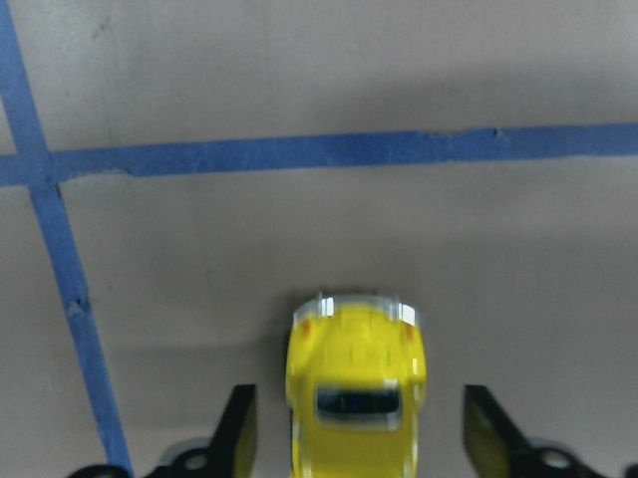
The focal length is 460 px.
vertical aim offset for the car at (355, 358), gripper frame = 24 mm up
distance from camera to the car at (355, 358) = 139 mm
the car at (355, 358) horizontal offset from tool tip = 2 mm left
